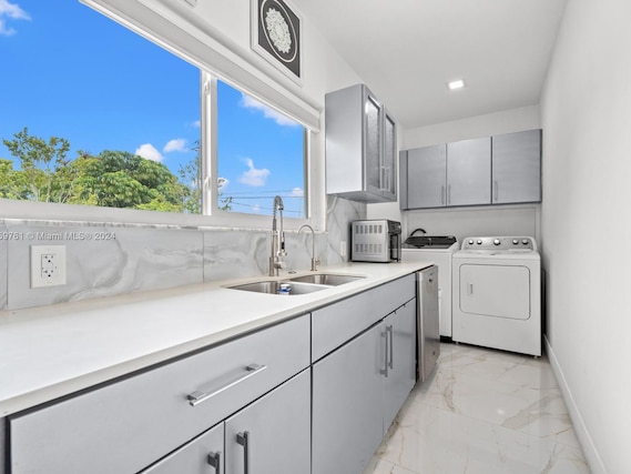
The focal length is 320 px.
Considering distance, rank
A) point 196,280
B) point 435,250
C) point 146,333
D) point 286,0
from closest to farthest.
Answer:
point 146,333 → point 196,280 → point 286,0 → point 435,250

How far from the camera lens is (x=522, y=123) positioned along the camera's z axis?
352 centimetres

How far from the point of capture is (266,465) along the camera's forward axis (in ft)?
2.73

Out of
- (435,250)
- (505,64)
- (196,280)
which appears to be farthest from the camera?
(435,250)

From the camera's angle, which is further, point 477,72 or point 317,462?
point 477,72

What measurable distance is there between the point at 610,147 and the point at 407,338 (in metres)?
1.34

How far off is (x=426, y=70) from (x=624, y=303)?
2435 mm

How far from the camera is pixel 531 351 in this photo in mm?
2719

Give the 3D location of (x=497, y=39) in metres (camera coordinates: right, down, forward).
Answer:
(1.37, -1.48, 2.34)

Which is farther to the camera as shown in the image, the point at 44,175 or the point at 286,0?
the point at 286,0

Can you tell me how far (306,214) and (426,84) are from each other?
6.15ft

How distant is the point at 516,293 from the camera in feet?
9.15

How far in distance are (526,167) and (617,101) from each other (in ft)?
7.49

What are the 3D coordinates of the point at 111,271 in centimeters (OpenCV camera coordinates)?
(-70, 12, 112)

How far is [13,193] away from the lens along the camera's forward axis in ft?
3.23

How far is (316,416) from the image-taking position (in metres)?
1.03

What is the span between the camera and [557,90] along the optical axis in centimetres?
226

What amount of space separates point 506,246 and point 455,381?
5.56ft

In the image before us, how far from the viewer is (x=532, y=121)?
3.47 meters

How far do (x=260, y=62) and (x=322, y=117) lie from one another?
717 millimetres

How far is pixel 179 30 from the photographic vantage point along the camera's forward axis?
4.41 feet

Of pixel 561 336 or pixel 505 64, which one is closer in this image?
pixel 561 336

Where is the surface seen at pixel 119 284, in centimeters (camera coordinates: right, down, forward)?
(-68, 17, 114)
